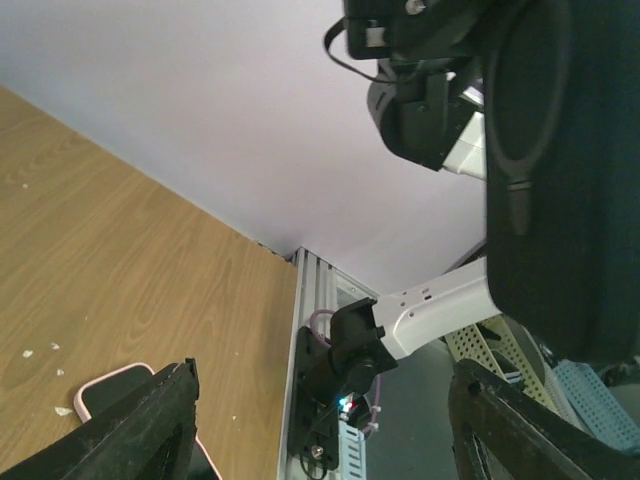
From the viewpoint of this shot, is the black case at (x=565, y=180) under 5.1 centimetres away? No
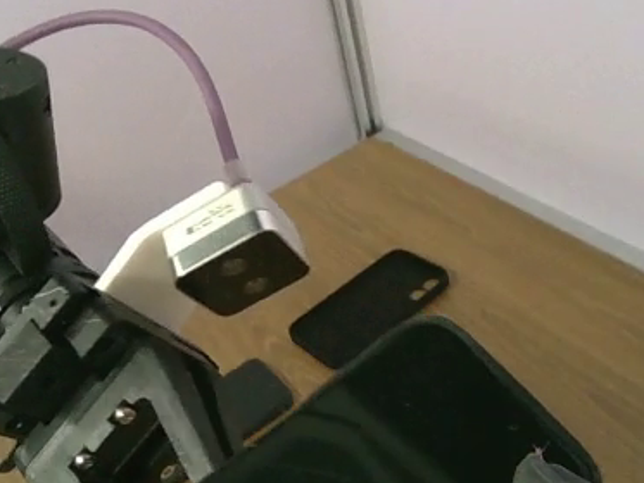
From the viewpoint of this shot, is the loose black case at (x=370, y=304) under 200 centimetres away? Yes
